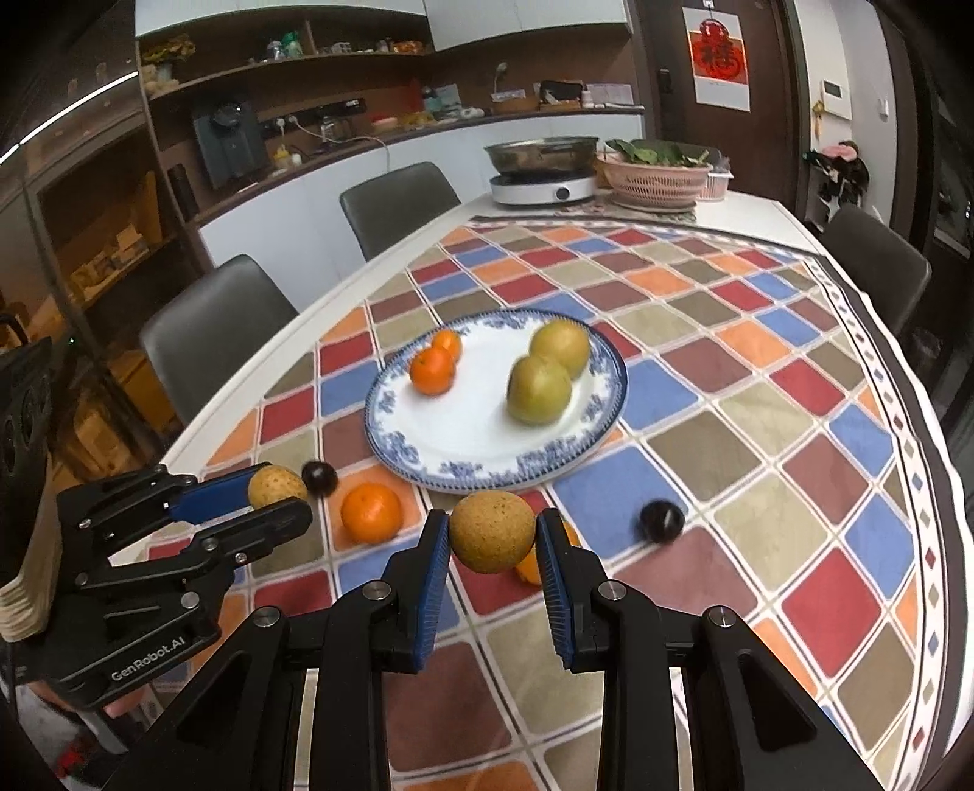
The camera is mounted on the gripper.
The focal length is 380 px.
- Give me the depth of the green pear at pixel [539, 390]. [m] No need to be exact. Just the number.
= 0.25
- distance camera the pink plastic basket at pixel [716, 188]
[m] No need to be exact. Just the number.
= 0.67
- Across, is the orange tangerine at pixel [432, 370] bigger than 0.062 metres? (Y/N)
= N
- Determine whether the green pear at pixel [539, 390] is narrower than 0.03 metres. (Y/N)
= N
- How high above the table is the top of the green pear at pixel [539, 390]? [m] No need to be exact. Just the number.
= 0.05
